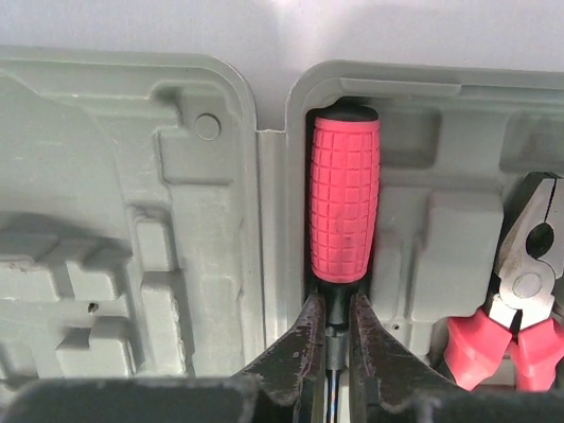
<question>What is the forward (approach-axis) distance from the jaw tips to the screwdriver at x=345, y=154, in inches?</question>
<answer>About 0.6 inches</answer>
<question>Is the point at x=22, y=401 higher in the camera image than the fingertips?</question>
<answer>Nope</answer>
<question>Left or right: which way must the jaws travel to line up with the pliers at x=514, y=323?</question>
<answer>Right</answer>
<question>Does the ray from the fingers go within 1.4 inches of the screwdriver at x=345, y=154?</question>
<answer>Nope</answer>
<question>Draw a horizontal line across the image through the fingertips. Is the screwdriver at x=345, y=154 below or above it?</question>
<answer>Above</answer>
